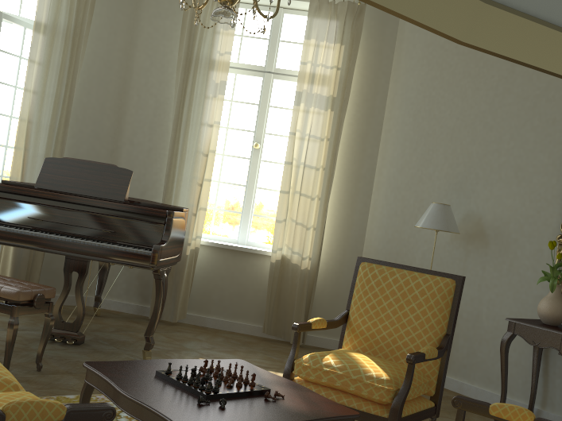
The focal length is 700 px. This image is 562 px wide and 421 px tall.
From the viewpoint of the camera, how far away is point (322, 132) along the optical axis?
6.85 metres

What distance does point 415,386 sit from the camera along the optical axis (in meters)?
3.60

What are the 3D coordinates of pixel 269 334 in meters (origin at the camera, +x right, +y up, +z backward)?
(-0.12, -1.23, -6.96)

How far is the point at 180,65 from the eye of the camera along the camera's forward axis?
7027 mm

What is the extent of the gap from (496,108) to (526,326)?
198cm

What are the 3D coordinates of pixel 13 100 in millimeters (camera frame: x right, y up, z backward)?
(-2572, 1057, -6734)

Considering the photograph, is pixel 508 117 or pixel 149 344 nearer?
pixel 149 344

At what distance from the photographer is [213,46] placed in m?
6.99

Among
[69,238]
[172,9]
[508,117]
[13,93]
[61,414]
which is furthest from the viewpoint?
[172,9]

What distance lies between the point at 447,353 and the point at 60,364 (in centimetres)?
265

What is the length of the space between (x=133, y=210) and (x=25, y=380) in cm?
145

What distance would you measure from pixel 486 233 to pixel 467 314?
0.71m

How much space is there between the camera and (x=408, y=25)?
6901mm

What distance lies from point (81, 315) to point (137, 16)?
3.33 meters

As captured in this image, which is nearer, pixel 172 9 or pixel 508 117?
pixel 508 117

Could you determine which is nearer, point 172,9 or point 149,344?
point 149,344

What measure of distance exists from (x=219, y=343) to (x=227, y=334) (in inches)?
18.8

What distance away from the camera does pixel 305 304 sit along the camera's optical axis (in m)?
6.83

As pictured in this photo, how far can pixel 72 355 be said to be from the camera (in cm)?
515

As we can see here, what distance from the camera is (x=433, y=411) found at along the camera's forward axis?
377cm

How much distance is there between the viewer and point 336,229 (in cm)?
703

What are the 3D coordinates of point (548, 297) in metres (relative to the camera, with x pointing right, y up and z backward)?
(1.93, -0.63, -5.10)

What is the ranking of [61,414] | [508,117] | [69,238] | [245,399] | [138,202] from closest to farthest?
[61,414] → [245,399] → [69,238] → [138,202] → [508,117]
